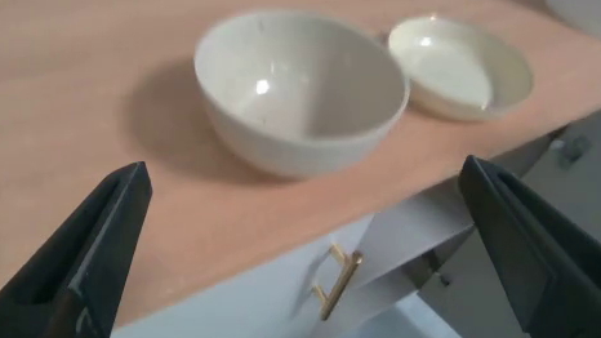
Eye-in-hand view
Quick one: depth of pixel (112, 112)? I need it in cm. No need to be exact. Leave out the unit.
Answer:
33
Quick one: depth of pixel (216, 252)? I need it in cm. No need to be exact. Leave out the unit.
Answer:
27
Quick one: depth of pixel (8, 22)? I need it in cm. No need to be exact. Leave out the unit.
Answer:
38
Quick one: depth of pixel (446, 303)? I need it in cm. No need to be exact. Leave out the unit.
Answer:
99
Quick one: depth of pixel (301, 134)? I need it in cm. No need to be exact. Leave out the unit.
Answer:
34
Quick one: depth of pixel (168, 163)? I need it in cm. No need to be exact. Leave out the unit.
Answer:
31
